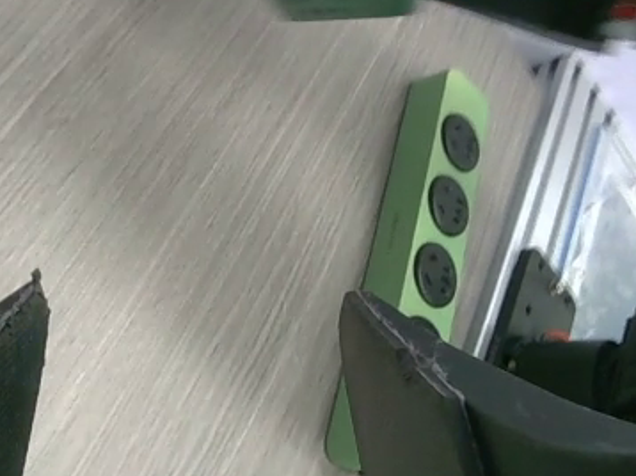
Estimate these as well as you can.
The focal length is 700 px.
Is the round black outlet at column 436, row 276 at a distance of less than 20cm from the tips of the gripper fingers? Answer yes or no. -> No
